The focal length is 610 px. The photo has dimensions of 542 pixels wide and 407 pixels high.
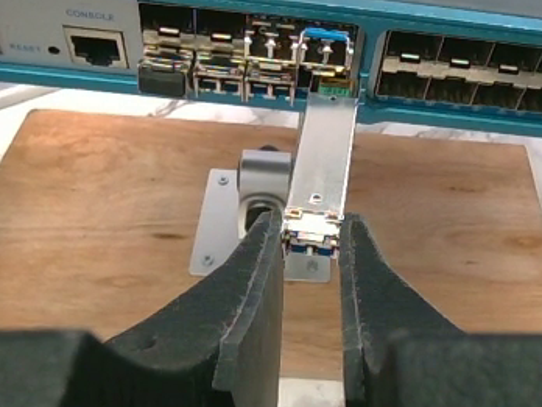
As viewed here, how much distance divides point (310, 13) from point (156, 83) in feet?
0.151

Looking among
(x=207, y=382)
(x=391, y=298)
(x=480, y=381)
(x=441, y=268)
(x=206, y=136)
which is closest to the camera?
(x=480, y=381)

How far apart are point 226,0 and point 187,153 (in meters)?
0.372

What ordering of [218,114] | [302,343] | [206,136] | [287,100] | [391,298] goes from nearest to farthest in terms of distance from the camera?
[391,298] < [287,100] < [302,343] < [206,136] < [218,114]

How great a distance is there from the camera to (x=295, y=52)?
15.6 centimetres

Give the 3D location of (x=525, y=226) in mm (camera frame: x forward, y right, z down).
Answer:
(469, 202, 19)

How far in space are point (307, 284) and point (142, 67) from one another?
29.3 cm

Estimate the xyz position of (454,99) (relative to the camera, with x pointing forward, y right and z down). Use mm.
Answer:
(177, 55, -31)

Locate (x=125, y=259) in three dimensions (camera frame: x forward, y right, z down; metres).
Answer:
(0.455, -0.103, 0.039)

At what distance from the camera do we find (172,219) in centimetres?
47.7

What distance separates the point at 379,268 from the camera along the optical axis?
10.7 centimetres

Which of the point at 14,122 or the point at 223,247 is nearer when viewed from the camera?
the point at 223,247

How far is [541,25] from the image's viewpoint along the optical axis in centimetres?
14.8

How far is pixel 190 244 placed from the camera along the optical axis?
0.462m

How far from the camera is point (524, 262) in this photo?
448 millimetres

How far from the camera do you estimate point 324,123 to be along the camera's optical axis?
0.157m

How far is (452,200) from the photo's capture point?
48.5 centimetres

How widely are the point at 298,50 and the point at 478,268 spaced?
337 millimetres

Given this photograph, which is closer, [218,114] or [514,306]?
[514,306]

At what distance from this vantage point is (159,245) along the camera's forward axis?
463 millimetres

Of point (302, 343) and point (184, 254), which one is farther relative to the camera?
point (184, 254)

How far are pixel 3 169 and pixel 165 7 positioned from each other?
393 millimetres

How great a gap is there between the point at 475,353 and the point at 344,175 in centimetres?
11.5
